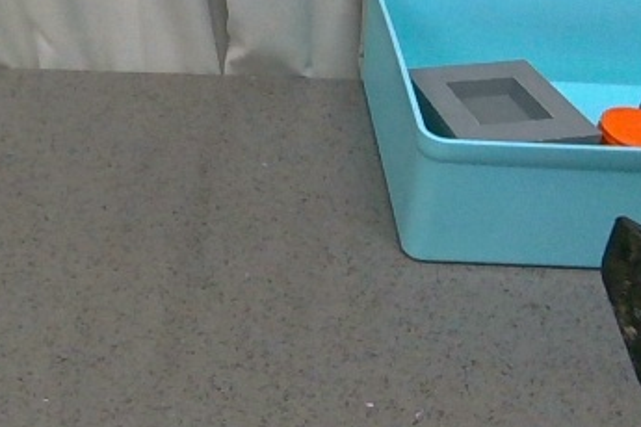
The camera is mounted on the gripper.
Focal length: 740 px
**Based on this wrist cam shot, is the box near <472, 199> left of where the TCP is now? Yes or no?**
No

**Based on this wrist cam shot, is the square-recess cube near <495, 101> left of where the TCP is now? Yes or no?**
No

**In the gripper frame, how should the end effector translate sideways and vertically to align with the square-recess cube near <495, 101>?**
Right by 174 millimetres and down by 168 millimetres

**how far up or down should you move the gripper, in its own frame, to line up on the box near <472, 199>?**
Down by 189 millimetres

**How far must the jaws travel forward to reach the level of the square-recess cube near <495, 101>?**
Approx. 344 millimetres

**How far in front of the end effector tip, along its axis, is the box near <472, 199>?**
Approx. 265 millimetres

